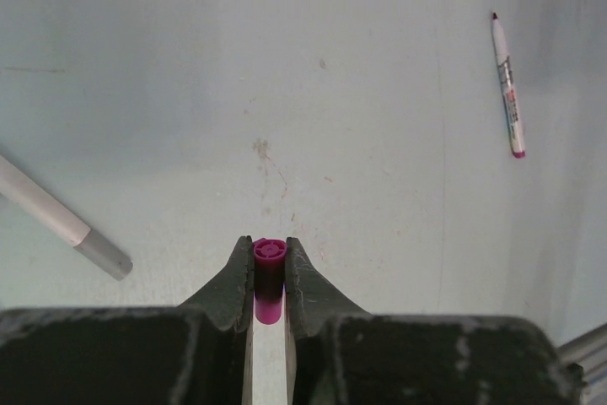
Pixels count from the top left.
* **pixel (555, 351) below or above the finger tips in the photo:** below
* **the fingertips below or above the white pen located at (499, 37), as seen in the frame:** below
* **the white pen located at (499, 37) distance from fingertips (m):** 0.296
